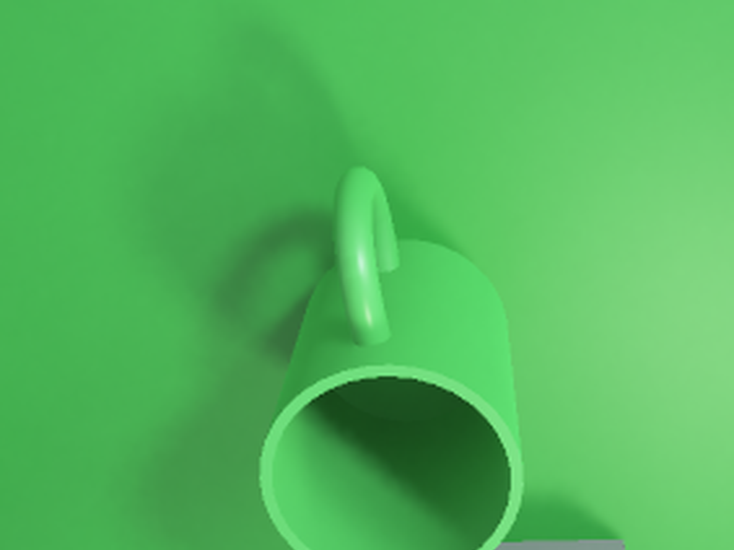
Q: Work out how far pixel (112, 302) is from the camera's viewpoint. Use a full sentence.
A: In this image, the depth of pixel (112, 302) is roughly 344 mm.
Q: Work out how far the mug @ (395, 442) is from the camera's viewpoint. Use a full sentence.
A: In this image, the depth of the mug @ (395, 442) is roughly 335 mm.
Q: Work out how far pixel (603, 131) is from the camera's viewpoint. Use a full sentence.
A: In this image, the depth of pixel (603, 131) is roughly 310 mm.
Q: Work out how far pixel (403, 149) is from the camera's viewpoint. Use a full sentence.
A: In this image, the depth of pixel (403, 149) is roughly 317 mm.
